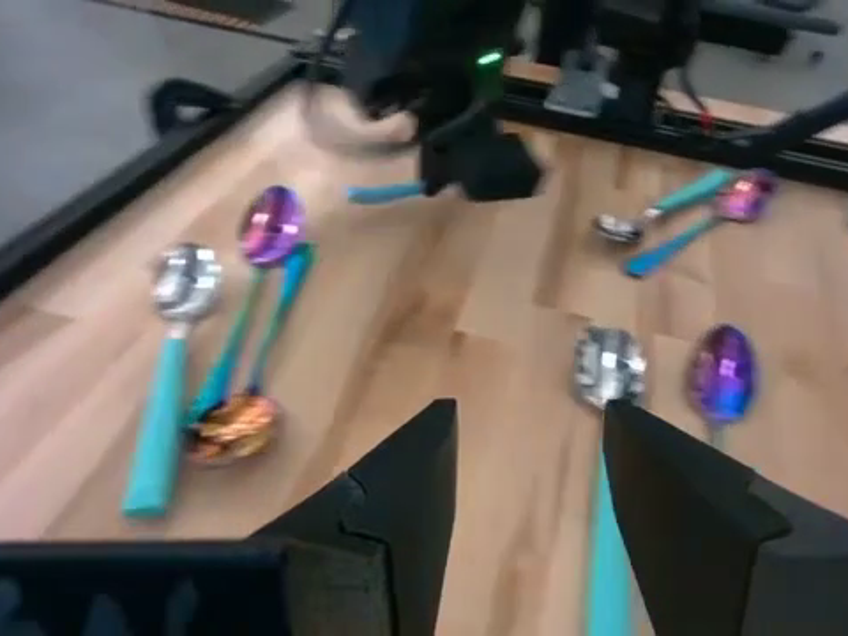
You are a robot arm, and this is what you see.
**Question:** Before I do anything, I need to know how wide the purple-headed spoon at (723,370) is. Report lengths in inches.
**Answer:** 1.6 inches.

**Question:** So how far is the teal-handled silver spoon at (166,361) from the purple-headed spoon at (723,370) (inches)?
**Answer:** 13.0 inches.

**Question:** Give me the depth of the purple-headed spoon at (723,370). Report lengths in inches.
**Answer:** 13.9 inches.

**Question:** Quick one: depth of the teal-handled silver spoon at (166,361) (inches)?
**Answer:** 12.7 inches.

